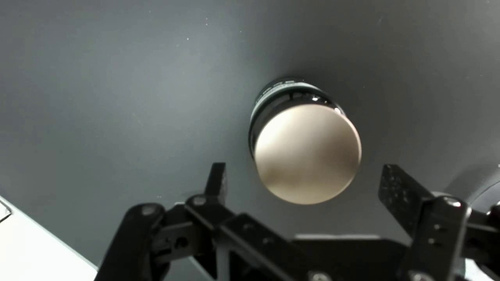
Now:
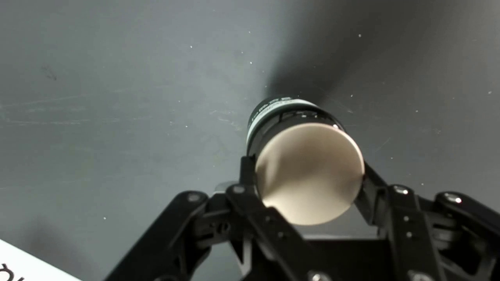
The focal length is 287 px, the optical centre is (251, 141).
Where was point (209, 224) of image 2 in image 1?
on the gripper
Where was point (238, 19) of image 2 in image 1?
out of view
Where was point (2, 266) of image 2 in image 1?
out of view
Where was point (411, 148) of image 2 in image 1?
out of view
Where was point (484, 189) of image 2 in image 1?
out of view
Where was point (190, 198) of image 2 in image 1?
on the gripper
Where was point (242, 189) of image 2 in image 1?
on the gripper
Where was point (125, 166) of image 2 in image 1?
out of view
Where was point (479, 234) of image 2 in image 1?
on the gripper
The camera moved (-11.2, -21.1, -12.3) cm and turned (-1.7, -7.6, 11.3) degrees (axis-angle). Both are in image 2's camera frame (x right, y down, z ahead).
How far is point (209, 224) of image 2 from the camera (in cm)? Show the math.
In image 1: it moves with the camera, so can't triangulate
Depth ≈ 11.4 cm
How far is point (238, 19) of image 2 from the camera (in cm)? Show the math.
In image 1: out of view, so can't triangulate
Depth ≈ 29.2 cm
